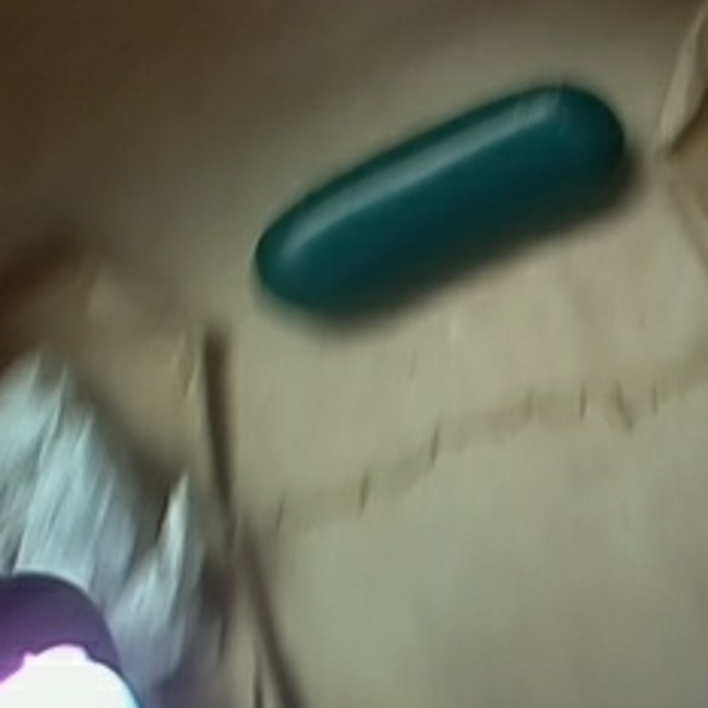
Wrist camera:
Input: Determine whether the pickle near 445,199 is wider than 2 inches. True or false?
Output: False.
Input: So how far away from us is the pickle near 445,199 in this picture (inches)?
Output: 7.2 inches.
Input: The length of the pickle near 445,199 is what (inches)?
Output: 2.9 inches.
